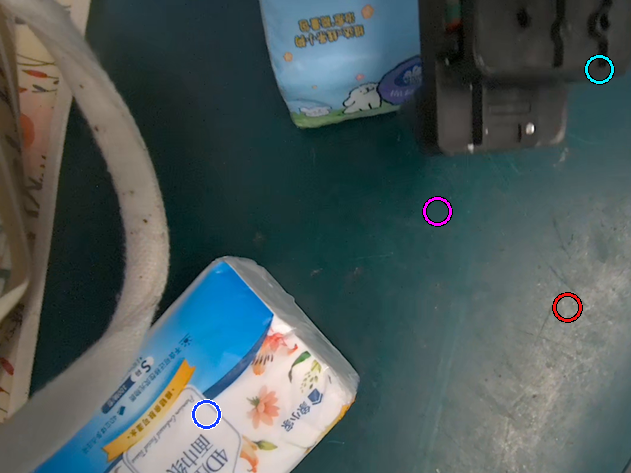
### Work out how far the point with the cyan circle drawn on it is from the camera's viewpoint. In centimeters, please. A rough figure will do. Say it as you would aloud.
eleven centimetres

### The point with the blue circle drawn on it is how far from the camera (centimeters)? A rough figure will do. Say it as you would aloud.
seventeen centimetres

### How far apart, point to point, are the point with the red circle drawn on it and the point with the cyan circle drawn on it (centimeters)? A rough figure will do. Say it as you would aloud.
fifteen centimetres

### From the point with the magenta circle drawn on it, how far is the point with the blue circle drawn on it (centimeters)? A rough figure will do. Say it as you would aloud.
sixteen centimetres

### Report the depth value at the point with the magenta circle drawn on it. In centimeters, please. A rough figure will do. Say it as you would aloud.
twenty-four centimetres

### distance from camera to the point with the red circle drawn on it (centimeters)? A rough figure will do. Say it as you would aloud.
twenty-one centimetres

